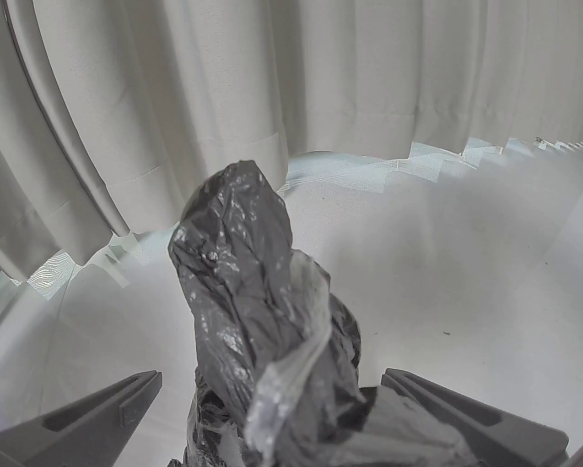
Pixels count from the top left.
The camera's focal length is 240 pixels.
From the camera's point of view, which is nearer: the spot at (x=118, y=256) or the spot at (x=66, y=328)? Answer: spot at (x=66, y=328)
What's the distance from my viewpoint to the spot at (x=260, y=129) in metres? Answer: 0.263
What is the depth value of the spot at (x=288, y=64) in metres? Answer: 0.296
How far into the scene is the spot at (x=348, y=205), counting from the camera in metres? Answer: 0.334
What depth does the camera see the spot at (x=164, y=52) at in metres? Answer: 0.218
